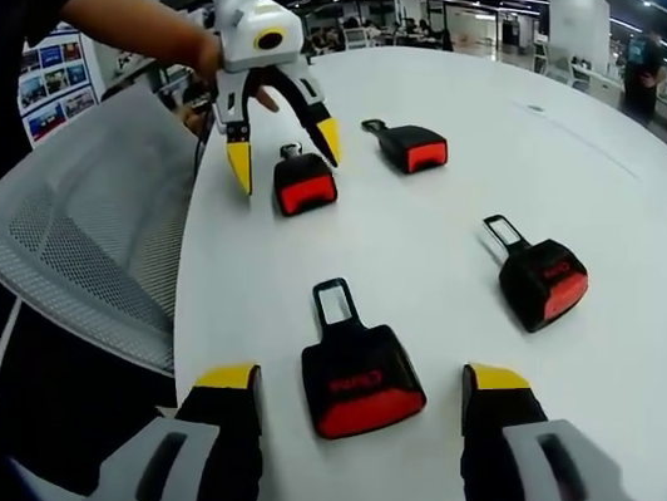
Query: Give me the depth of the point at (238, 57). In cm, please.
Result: 18.4 cm.
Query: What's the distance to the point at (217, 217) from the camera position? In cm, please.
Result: 25.7 cm.
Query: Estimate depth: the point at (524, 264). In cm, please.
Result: 12.7 cm.
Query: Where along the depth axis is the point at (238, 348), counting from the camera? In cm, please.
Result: 15.4 cm.
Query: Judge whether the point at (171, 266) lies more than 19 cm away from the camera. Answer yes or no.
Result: Yes.
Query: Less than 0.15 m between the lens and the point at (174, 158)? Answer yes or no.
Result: No.
